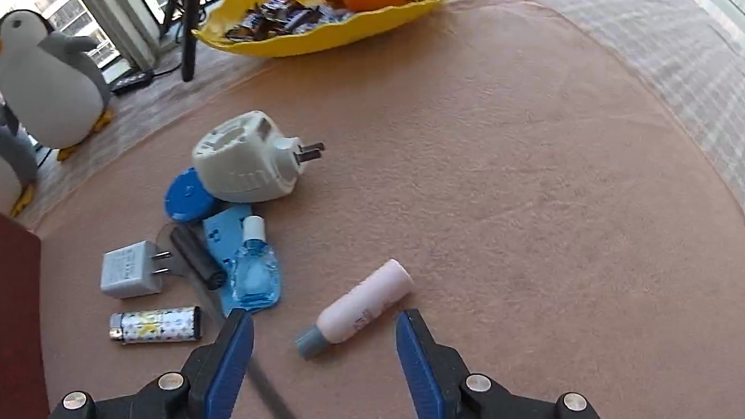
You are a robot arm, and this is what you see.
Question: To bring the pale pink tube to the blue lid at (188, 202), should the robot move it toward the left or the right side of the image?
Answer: Left

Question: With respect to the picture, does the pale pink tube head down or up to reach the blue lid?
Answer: Up

